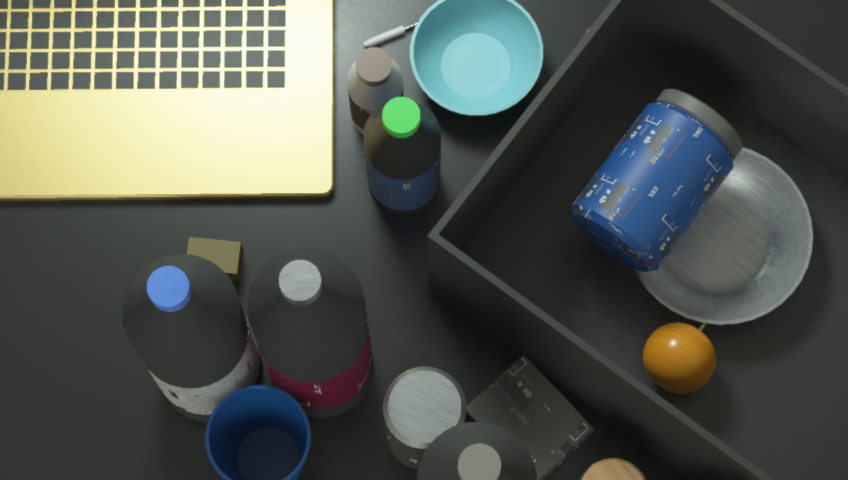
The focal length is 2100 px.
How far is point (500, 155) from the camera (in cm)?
166.5
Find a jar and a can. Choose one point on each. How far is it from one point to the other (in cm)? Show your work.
Jar: at (657, 180), depth ≈ 170.1 cm
Can: at (420, 411), depth ≈ 165.9 cm
Difference across the image ≈ 26.6 cm
Depth difference = 170.1 - 165.9 = 4.2 cm
Distance = √(difference across the image² + depth difference²) = √(26.6² + 4.2²) = 26.9 cm
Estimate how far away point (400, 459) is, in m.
1.75
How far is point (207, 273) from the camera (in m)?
1.55
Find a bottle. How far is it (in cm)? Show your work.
Position in the image: (403, 156)
Edges: (365, 156), (440, 156)
Size in pixels = 440 - 365 = 75 px
Physical size ≈ 6.1 cm
Distance from the camera = focal length · physical size / size in pixels = 2100 · 6.1 / 75 = 170.8 cm
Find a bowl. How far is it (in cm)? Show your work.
Position in the image: (738, 248)
Edges: (684, 315), (796, 187)
Size in pixels = √((796 - 684)² + (315 - 187)²) = 170 px
Physical size ≈ 14.8 cm
Distance from the camera = focal length · physical size / size in pixels = 2100 · 14.8 / 170 = 182.8 cm
